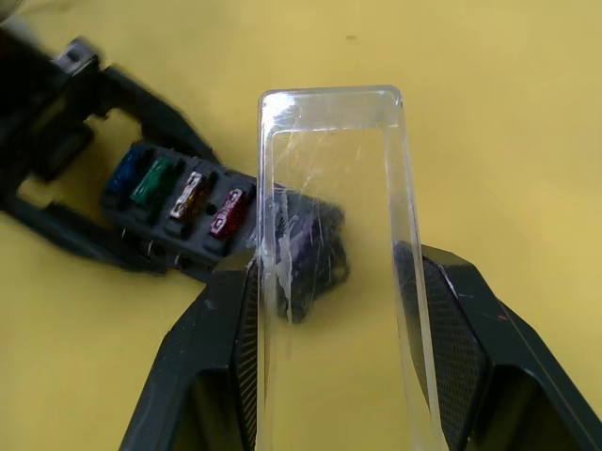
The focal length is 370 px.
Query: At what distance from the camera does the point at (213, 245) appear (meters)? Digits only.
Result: 0.152
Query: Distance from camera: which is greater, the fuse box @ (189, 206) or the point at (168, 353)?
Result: fuse box @ (189, 206)
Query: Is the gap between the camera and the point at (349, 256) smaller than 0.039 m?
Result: No.
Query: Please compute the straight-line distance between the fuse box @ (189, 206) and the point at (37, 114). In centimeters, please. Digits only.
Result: 7.0
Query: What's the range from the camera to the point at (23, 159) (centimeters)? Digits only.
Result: 15.5
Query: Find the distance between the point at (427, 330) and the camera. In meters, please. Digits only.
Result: 0.078
